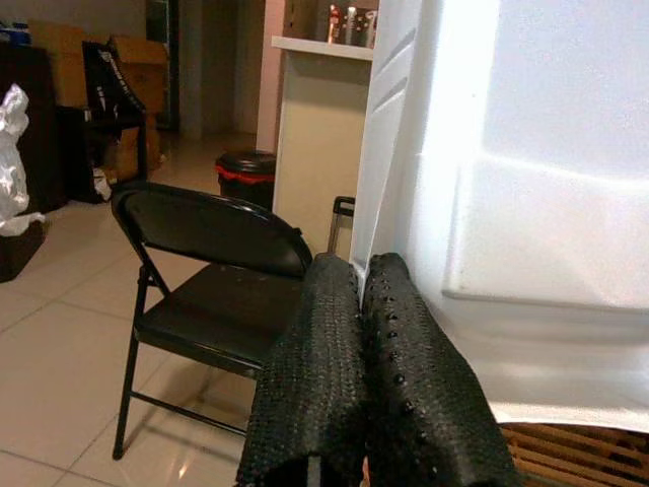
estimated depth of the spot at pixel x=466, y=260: 9.2 cm
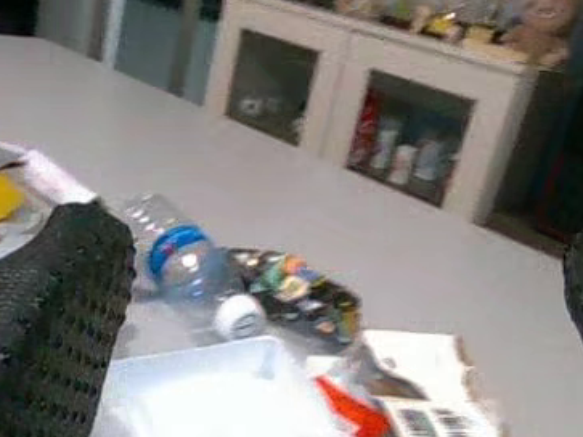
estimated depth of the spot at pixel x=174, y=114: 90.3 cm
